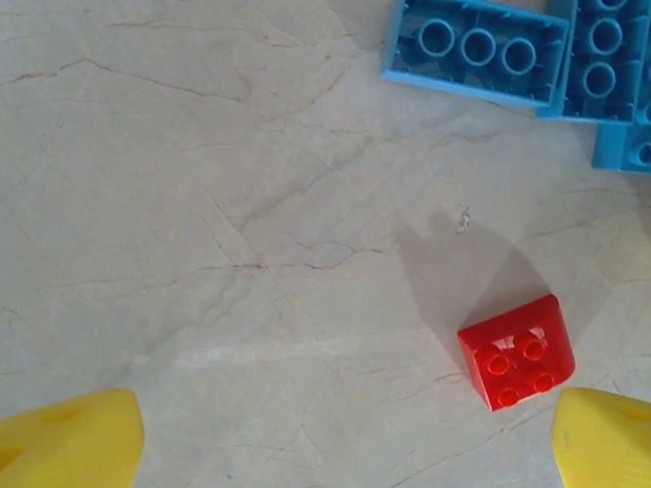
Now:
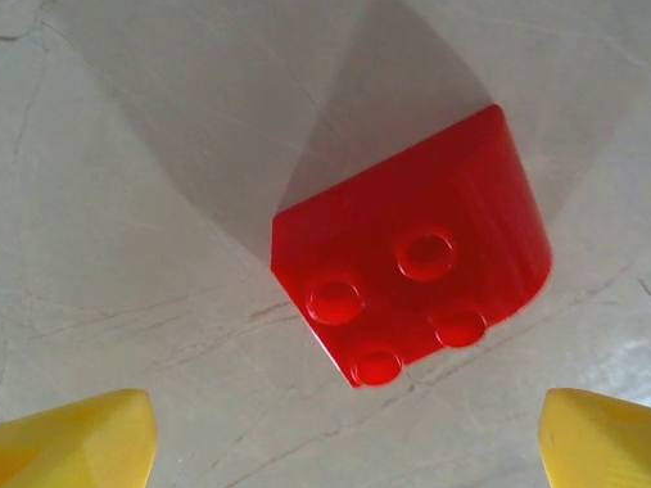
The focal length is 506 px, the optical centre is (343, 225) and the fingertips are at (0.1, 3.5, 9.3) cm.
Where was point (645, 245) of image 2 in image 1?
[614, 364]
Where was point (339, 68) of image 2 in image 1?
[494, 275]
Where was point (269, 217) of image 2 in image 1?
[455, 331]
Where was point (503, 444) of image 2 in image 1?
[545, 474]
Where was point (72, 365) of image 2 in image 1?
[347, 396]
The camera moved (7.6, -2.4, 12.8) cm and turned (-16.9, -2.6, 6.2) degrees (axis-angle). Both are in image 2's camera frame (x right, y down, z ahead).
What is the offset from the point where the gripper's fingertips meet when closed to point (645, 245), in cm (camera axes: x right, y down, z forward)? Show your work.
Same point in image 1: (614, 364)
Lens distortion: small
Without the rotation = (614, 364) rotated by (16.9, 2.6, -6.2) degrees = (642, 182)
Parallax in y = 182 - 245 = -63 px
Pixels from centre = 182 - 225 = -43 px
Depth = (focal length * move down - pixels from centre * move ahead) / parallax = (506 * (-2.4) - (-43) * 12.8) / (-63) = (-1214.4 - (-550.4)) / (-63) = -664 / (-63) = 10.5 cm
Right of the camera = (x - centre x) * depth / focal length = (645 - 343) * 10.5 / 506 = 6.3 cm
Down from the camera = (y - centre y) * depth / focal length = (245 - 225) * 10.5 / 506 = 0.4 cm
From the fingertips = (right, down, depth) - fingertips = (6.3, 0.4, 10.5) - (0.1, 3.5, 9.3) = (6.2, -3.1, 1.2) cm
Between the fingers? no
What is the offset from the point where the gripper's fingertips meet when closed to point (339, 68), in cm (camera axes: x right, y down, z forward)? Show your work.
Same point in image 1: (494, 275)
Lens distortion: small
Without the rotation = (494, 275) rotated by (16.9, 2.6, -6.2) degrees = (519, 105)
Parallax in x = 519 - 339 = 180 px
Pixels from centre = 519 - 343 = 176 px
Depth = (focal length * move right - pixels from centre * move ahead) / parallax = (506 * 7.6 - 176 * 12.8) / 180 = (3845.6 - 2252.8) / 180 = 1592.8 / 180 = 8.8 cm
Right of the camera = (x - centre x) * depth / focal length = (339 - 343) * 8.8 / 506 = -0.1 cm
Down from the camera = (y - centre y) * depth / focal length = (68 - 225) * 8.8 / 506 = -2.7 cm
From the fingertips = (right, down, depth) - fingertips = (-0.1, -2.7, 8.8) - (0.1, 3.5, 9.3) = (-0.2, -6.2, -0.5) cm
Between the fingers? no
